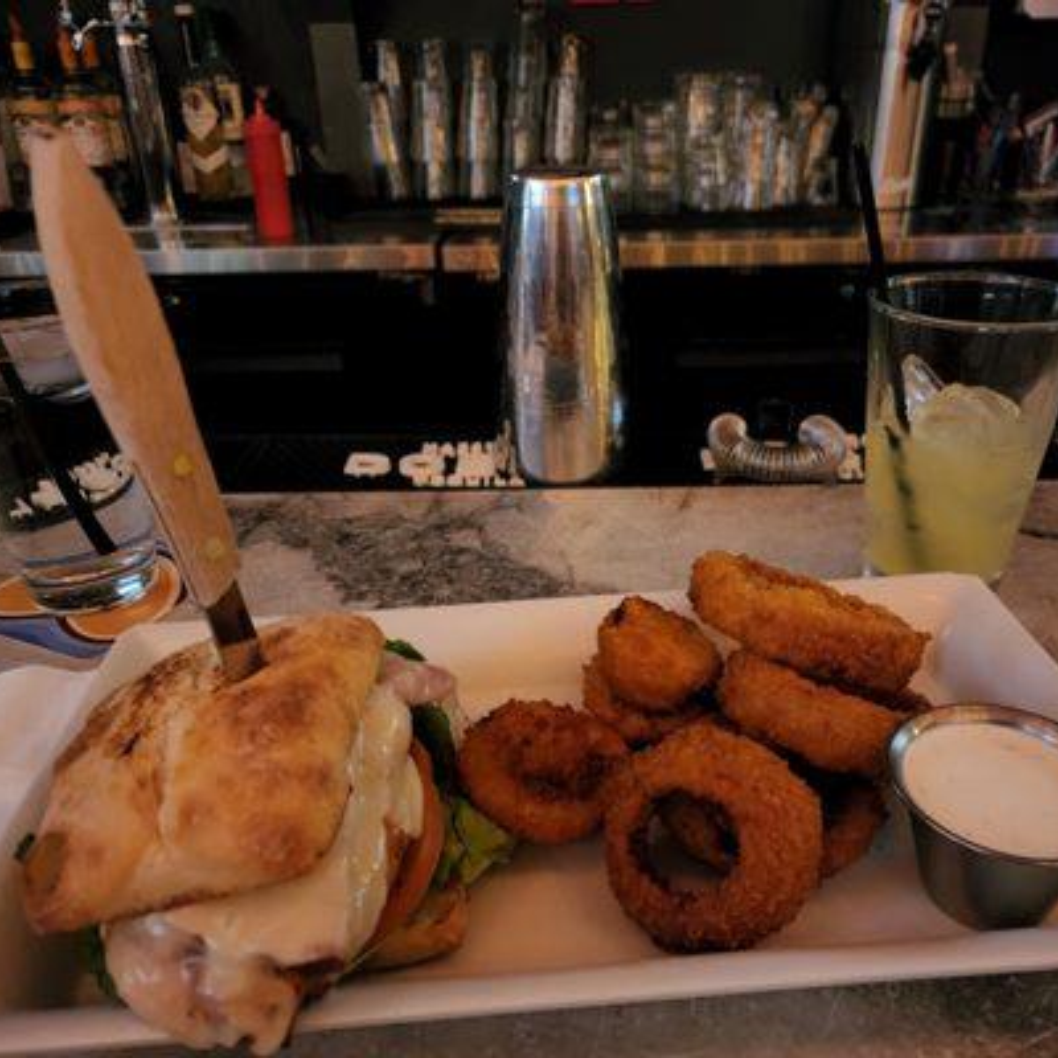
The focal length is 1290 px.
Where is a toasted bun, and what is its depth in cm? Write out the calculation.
Location: (204, 778)
Endpoints: (25, 908), (382, 644)
Apparent size = sqrt((382 - 25)^2 + (908 - 644)^2) = 444 px
True size ≈ 12.9 cm
Distance = focal length * true size / apparent size = 1290 * 12.9 / 444 = 37.5 cm
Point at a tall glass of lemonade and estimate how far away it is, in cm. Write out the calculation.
Location: (961, 413)
Endpoints: (919, 569), (998, 276)
Apparent size = sqrt((998 - 919)^2 + (569 - 276)^2) = 303 px
True size ≈ 13.0 cm
Distance = focal length * true size / apparent size = 1290 * 13.0 / 303 = 55.3 cm
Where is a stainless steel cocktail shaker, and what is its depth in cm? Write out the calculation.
Location: (562, 326)
Endpoints: (556, 170), (567, 482)
Apparent size = sqrt((567 - 556)^2 + (482 - 170)^2) = 312 px
True size ≈ 17.3 cm
Distance = focal length * true size / apparent size = 1290 * 17.3 / 312 = 71.5 cm
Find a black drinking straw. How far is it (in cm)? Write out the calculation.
Location: (890, 353)
Endpoints: (858, 141), (916, 554)
Apparent size = sqrt((916 - 858)^2 + (554 - 141)^2) = 417 px
True size ≈ 18.9 cm
Distance = focal length * true size / apparent size = 1290 * 18.9 / 417 = 58.5 cm
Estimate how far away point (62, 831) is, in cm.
37.6
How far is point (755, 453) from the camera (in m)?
0.721
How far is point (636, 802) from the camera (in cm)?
43.1
